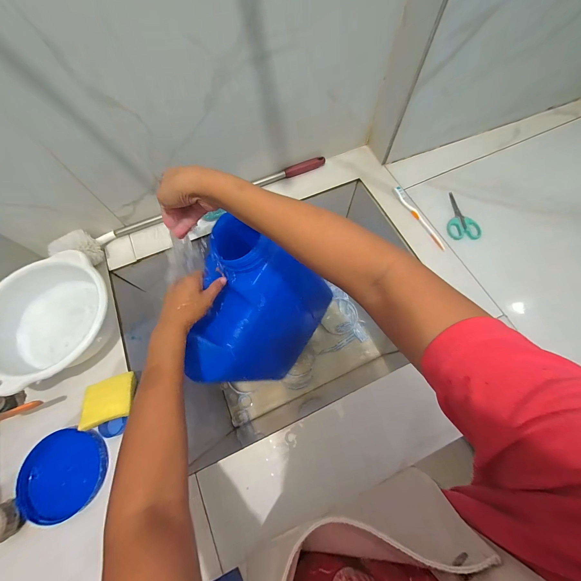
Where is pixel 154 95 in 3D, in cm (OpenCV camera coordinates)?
(-20.2, -29.1, 38.6)

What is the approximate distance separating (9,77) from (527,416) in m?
0.586

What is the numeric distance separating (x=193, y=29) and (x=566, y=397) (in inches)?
21.10

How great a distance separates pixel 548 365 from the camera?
153mm

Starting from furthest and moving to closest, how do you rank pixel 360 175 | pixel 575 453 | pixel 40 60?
pixel 360 175
pixel 40 60
pixel 575 453

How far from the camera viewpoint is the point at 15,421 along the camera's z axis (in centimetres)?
43.1

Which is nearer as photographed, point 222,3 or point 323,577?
point 323,577

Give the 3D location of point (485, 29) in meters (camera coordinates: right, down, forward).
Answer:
(0.322, -0.431, 0.427)

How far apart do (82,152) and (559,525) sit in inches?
24.89

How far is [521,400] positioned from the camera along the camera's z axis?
148 mm

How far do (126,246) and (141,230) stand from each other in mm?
47

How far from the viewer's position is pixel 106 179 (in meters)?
0.456

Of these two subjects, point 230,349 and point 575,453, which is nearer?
point 575,453

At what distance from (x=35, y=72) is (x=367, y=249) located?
0.444 m

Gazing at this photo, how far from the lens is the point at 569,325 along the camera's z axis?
2.467 feet

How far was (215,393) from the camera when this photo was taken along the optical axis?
0.799 metres

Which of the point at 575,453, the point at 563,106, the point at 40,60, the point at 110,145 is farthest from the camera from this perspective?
the point at 563,106

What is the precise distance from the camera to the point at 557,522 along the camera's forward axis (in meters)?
0.129

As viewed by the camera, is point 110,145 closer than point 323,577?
No

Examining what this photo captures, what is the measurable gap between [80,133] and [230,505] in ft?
1.954

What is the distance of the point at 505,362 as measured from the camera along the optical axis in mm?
160

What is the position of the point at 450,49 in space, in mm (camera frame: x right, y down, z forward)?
(269, -406, 436)

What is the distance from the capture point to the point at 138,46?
0.338m
